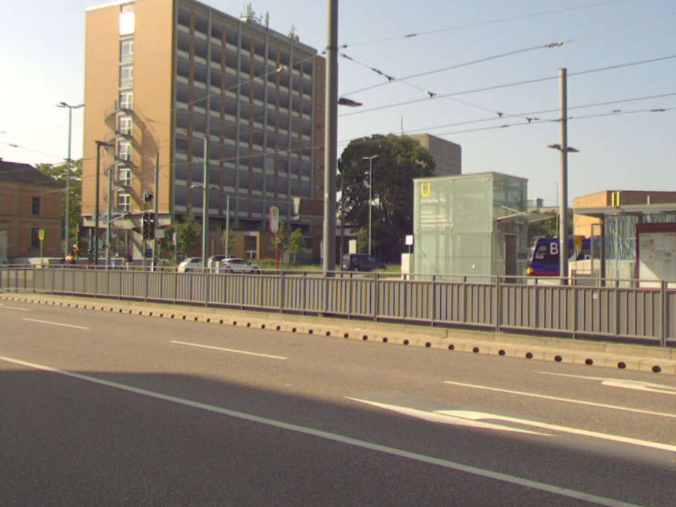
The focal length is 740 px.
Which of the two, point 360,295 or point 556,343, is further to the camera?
point 360,295

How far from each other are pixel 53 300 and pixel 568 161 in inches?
667

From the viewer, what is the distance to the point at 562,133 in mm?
22905

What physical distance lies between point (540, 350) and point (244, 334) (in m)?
6.18

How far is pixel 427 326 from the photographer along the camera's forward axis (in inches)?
534

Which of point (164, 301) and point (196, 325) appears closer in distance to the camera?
point (196, 325)

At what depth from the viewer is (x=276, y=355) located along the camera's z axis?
444 inches

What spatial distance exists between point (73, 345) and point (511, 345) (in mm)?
7117

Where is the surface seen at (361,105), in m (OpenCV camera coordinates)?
(0.54, -3.16, 16.07)

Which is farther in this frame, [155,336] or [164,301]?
[164,301]

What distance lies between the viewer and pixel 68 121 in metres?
65.8

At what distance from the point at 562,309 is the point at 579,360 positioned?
1144mm

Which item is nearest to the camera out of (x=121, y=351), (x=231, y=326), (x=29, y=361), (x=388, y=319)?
(x=29, y=361)

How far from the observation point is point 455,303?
42.7ft

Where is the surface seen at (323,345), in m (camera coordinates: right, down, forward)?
(-0.23, 1.55, 12.86)

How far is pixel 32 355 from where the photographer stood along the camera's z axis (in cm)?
1081

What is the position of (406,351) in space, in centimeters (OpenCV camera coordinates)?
(114, 157, 1213)

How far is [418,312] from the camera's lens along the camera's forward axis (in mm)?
13581

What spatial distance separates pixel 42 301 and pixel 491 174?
15.6 meters

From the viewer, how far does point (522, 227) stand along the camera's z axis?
2735cm

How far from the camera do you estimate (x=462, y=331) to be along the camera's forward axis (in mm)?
12662

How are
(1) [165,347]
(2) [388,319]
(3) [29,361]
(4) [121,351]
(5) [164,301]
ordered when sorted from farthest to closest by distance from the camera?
(5) [164,301], (2) [388,319], (1) [165,347], (4) [121,351], (3) [29,361]

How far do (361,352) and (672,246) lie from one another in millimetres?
12647
